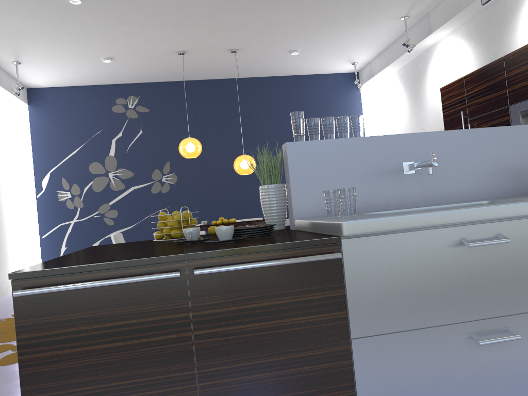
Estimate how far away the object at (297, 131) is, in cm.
238.0
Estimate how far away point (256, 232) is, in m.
2.126
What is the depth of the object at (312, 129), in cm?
239.4
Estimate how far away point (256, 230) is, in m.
2.126
